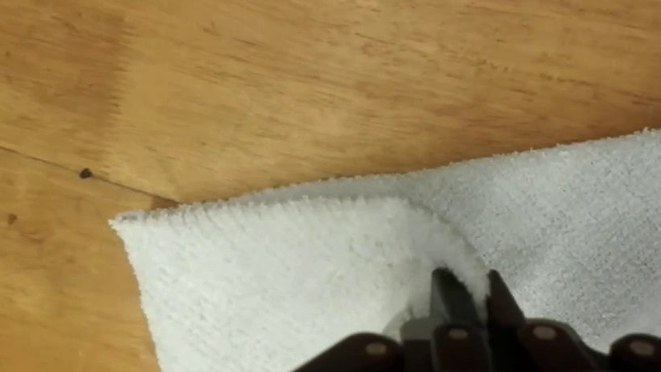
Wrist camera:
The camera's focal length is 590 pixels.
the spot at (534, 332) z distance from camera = 12.5 cm
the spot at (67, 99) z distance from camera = 28.5 cm
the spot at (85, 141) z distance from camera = 28.4 cm
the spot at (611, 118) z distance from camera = 22.9 cm
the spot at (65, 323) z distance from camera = 29.5 cm
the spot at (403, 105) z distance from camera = 24.8 cm
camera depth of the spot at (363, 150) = 25.4 cm
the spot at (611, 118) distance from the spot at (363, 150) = 10.1 cm
